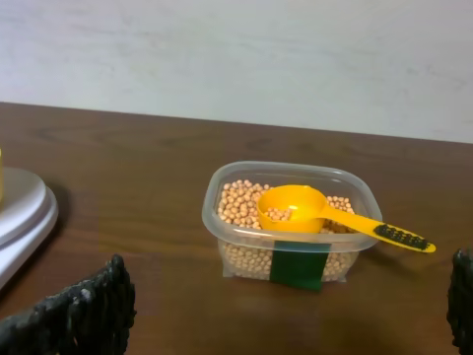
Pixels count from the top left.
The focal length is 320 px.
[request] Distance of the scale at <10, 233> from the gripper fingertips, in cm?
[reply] Around 30.1 centimeters
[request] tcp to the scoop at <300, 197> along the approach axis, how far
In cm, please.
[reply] Around 21.6 centimeters
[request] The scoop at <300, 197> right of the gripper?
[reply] Yes
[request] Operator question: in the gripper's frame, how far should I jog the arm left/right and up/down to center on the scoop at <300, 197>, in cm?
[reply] 1.4 centimeters to the right, then 8.4 centimeters down
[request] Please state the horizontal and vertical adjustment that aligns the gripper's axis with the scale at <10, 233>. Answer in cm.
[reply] 24.0 centimeters to the left, then 8.9 centimeters down
